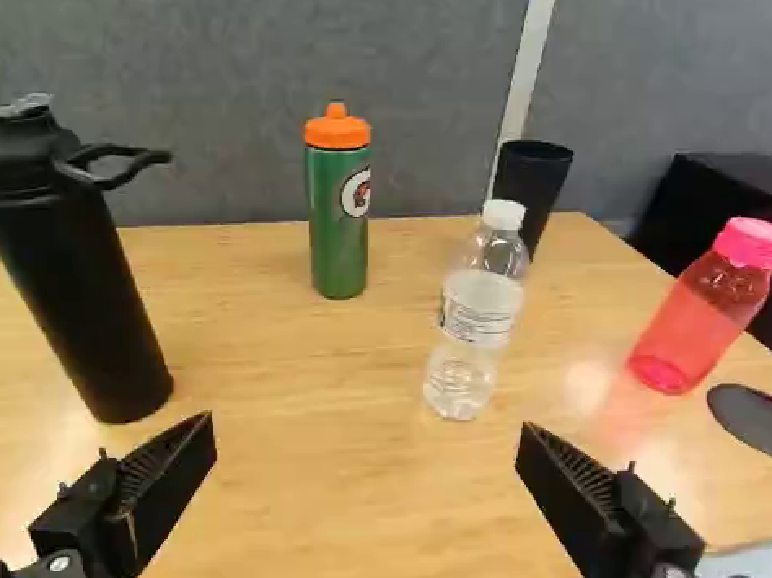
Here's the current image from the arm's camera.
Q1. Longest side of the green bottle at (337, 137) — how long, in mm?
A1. About 224 millimetres

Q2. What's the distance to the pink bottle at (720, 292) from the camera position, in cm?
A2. About 33.8 centimetres

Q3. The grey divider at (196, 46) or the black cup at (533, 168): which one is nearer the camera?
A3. The black cup

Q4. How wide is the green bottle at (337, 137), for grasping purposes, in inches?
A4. About 2.7 inches

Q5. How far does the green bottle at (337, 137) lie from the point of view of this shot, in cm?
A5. About 39.6 centimetres

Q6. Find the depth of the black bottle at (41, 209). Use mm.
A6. About 233 millimetres

